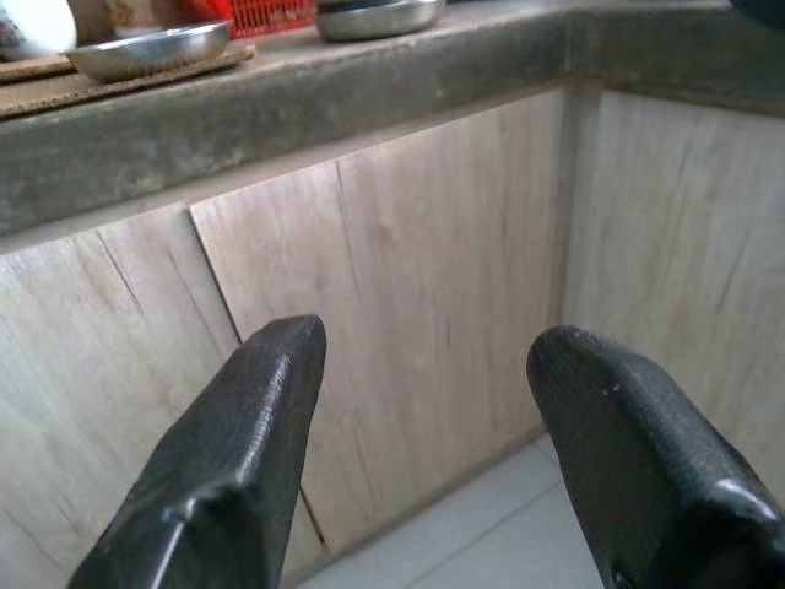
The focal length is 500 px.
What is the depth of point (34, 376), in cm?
49.3
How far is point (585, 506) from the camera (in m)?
0.08
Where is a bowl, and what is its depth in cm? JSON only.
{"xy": [131, 58], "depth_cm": 43.8}
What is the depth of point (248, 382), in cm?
7.2
